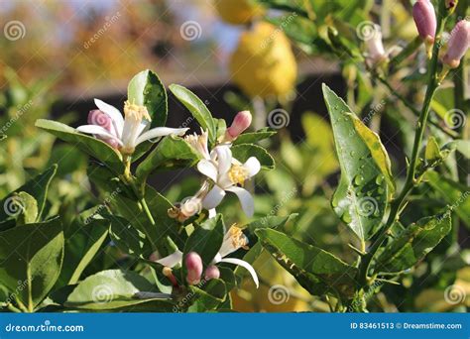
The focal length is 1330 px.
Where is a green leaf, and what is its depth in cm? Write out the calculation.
Location: (359, 169)
Edges: (323, 84), (371, 235)
Span in pixels = √((371 − 323)² + (235 − 84)²) = 158 px
Physical span ≈ 7.9 cm
Distance from the camera = focal length × physical span ÷ span in pixels = 1330 × 7.9 ÷ 158 = 66.5 cm
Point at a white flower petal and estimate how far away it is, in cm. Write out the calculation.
Location: (160, 133)
Edges: (137, 138), (187, 128)
Span in pixels = √((187 − 137)² + (138 − 128)²) = 51 px
Physical span ≈ 2.5 cm
Distance from the camera = focal length × physical span ÷ span in pixels = 1330 × 2.5 ÷ 51 = 65.2 cm
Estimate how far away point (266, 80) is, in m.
0.99
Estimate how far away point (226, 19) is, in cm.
96.6
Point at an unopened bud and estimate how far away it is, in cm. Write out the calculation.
Location: (193, 268)
Edges: (193, 252), (193, 283)
Span in pixels = 283 − 252 = 31 px
Physical span ≈ 1.5 cm
Distance from the camera = focal length × physical span ÷ span in pixels = 1330 × 1.5 ÷ 31 = 64.4 cm
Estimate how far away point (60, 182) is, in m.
0.94
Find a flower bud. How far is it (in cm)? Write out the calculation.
Location: (102, 123)
Edges: (93, 109), (117, 147)
Span in pixels = √((117 − 93)² + (147 − 109)²) = 45 px
Physical span ≈ 2.2 cm
Distance from the camera = focal length × physical span ÷ span in pixels = 1330 × 2.2 ÷ 45 = 65.0 cm
